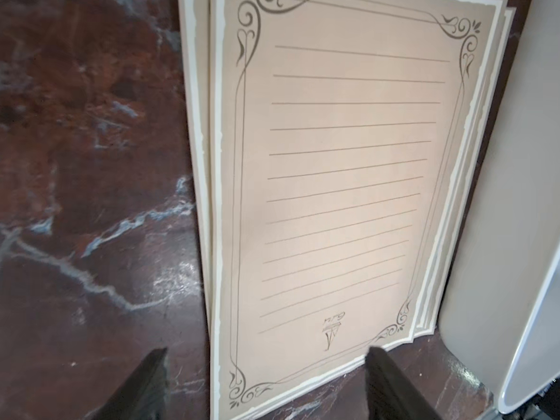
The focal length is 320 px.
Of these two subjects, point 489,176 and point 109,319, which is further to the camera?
point 489,176

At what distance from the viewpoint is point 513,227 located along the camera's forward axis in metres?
0.237

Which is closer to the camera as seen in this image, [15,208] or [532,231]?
[15,208]

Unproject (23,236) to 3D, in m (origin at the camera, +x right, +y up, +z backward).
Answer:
(-0.101, -0.009, -0.122)

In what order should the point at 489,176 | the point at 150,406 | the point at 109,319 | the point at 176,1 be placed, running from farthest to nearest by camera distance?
1. the point at 489,176
2. the point at 109,319
3. the point at 176,1
4. the point at 150,406

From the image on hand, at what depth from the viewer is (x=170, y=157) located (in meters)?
0.138

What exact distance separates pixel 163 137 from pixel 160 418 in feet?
0.311

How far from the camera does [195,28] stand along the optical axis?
12.1cm

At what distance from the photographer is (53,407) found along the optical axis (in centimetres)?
15.7

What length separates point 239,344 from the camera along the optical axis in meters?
0.201

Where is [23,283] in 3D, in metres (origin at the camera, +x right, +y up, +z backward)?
(-0.105, -0.028, -0.128)

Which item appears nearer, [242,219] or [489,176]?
[242,219]

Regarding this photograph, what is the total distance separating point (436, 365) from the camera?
0.369 m

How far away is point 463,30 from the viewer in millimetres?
196

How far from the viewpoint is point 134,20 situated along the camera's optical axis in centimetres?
11.2

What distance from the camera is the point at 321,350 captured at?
249 millimetres

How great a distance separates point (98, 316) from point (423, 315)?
0.878ft

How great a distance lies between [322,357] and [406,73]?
0.196 meters

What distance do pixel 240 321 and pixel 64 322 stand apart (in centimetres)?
9.1

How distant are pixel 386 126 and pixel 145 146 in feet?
0.457

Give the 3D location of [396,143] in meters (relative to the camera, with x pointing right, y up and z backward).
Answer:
(0.074, 0.040, -0.205)

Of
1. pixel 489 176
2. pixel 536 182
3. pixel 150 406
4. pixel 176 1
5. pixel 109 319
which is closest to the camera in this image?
pixel 150 406
